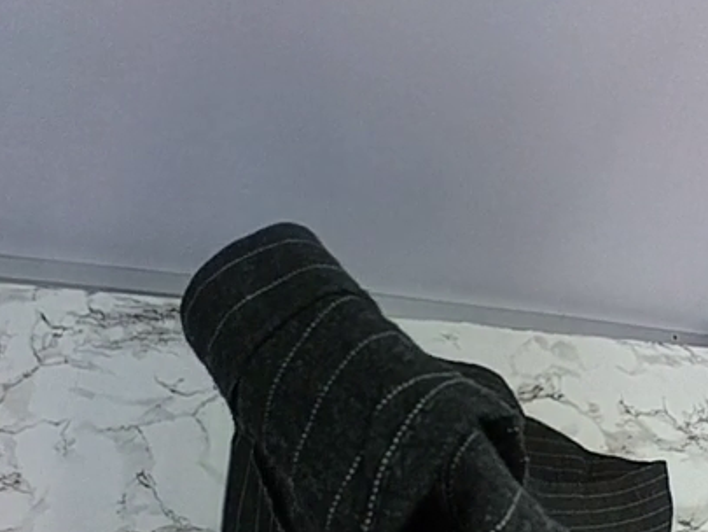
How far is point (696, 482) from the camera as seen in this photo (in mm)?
435

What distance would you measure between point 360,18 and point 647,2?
0.576 feet

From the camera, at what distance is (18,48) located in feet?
1.05

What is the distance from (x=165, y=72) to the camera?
34.6 centimetres

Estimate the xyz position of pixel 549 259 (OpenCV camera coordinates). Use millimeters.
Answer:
(167, -7, 486)

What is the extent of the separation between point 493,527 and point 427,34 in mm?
314

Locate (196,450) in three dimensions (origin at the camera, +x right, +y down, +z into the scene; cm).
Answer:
(-10.7, 12.1, 37.3)

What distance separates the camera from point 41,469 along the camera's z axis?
337mm

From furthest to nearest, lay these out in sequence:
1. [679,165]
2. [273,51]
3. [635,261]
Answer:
[635,261]
[679,165]
[273,51]

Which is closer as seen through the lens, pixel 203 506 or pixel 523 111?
pixel 203 506

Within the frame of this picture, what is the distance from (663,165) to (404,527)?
0.41m

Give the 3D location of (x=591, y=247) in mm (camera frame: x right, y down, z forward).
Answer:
(203, -18, 477)

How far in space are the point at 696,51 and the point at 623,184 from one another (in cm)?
12.4

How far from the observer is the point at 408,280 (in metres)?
0.50

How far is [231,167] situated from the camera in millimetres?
406

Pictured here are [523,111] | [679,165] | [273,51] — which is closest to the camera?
[273,51]

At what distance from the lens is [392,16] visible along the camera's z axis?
324 mm

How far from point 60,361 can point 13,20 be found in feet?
0.77

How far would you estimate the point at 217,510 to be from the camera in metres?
0.35

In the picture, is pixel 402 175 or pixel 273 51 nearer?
pixel 273 51

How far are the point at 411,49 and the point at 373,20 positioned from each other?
31 millimetres

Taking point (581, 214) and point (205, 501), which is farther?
point (581, 214)

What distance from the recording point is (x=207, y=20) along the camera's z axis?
0.32 m
